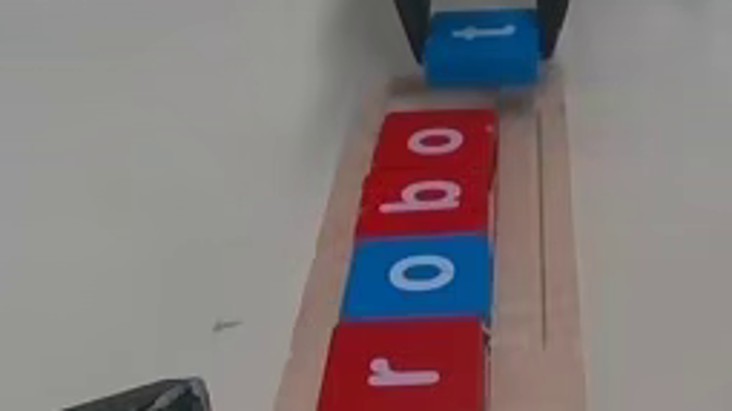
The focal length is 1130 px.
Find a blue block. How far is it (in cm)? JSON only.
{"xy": [406, 277], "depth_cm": 25.9}
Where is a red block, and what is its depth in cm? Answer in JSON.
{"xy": [400, 377], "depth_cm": 23.1}
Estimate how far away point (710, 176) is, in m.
0.300
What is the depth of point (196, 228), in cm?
29.7
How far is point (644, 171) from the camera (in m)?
0.305
